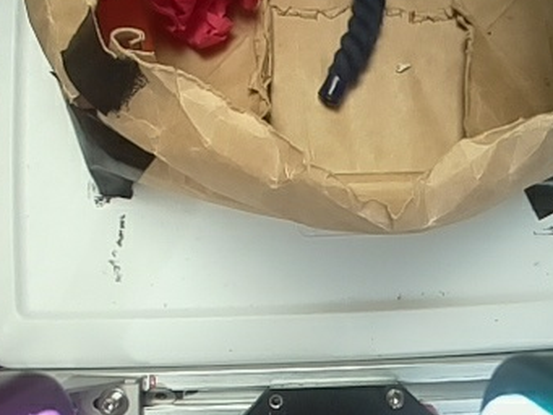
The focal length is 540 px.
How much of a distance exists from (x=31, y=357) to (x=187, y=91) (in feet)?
0.637

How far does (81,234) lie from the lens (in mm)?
294

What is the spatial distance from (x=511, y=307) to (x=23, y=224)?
27.3 centimetres

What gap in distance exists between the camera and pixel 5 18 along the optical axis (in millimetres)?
308

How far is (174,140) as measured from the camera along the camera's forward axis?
0.181m

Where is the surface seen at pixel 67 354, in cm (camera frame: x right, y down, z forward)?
(-11.5, 8.0, 28.7)

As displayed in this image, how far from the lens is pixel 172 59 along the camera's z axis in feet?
0.981

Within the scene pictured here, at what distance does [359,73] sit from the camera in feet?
0.964

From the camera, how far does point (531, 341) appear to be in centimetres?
28.4

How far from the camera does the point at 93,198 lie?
11.63 inches

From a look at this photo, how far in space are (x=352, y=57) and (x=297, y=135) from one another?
0.050 metres

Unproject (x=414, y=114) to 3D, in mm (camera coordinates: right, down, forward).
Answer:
(75, -50, 291)

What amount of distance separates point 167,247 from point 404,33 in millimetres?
176

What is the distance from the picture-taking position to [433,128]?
11.41 inches

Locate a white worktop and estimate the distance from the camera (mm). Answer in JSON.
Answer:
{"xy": [339, 290], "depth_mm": 289}
